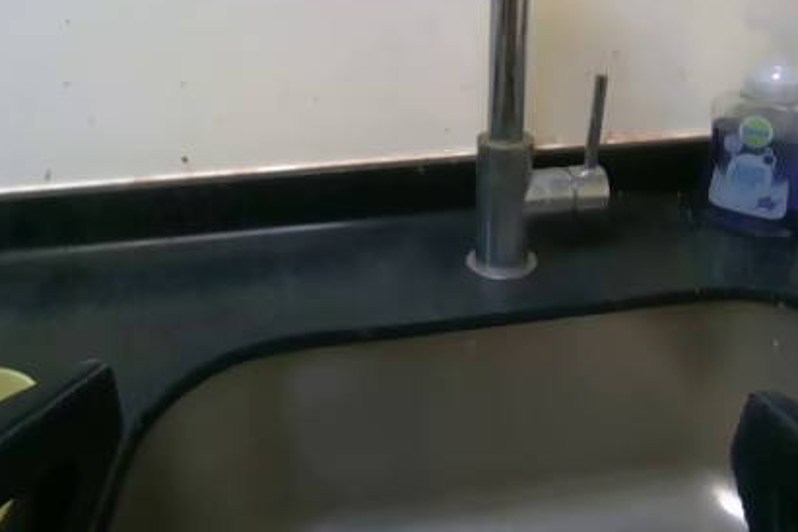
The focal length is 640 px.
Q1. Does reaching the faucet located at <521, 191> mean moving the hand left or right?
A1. Right.

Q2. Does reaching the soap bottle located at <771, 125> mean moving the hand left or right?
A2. Right.

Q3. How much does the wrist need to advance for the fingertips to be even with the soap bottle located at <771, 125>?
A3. 0.355 m.

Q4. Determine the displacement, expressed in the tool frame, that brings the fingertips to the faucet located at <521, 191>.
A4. Right by 0.055 m, down by 0.118 m, forward by 0.289 m.

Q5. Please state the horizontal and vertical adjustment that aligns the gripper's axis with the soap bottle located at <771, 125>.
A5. Right by 0.240 m, down by 0.098 m.

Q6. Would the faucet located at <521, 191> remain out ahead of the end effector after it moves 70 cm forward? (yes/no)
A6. No.

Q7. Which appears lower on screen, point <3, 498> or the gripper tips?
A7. Point <3, 498>.

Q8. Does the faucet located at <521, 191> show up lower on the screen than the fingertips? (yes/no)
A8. No.

